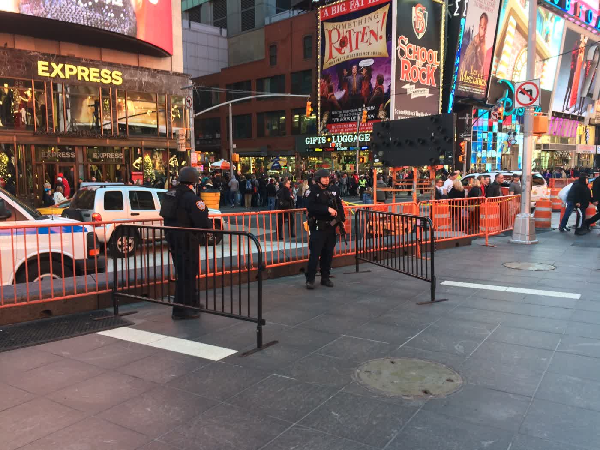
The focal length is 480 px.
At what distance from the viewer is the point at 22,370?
14.9ft

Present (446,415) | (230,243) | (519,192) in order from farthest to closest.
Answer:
(519,192), (230,243), (446,415)

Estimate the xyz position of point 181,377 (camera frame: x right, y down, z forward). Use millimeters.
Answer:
(-1080, 1387, 4375)

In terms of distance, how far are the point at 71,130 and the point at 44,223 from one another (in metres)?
21.5

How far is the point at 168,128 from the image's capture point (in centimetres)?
2975

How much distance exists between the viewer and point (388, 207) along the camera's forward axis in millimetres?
11320

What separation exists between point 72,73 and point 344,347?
25581 mm

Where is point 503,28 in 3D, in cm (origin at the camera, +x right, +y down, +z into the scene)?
(1996, -1925, 4731)

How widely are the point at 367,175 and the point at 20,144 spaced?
21464 mm

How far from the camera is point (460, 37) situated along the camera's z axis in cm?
4256

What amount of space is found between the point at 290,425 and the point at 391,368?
1395mm

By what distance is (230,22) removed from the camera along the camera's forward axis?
202ft

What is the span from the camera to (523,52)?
51750mm

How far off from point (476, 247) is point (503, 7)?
42817 millimetres

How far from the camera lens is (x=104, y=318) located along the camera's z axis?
625 cm

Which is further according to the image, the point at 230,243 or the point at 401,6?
the point at 401,6

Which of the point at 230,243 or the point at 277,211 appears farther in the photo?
the point at 277,211

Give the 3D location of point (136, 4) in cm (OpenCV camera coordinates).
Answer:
(-899, -1212, 2644)

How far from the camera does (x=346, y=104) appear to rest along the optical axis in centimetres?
4522

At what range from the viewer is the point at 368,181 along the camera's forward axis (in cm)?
3375

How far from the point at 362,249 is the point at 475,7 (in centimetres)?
4124

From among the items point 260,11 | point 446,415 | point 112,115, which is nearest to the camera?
point 446,415

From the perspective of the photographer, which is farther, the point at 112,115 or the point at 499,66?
the point at 499,66
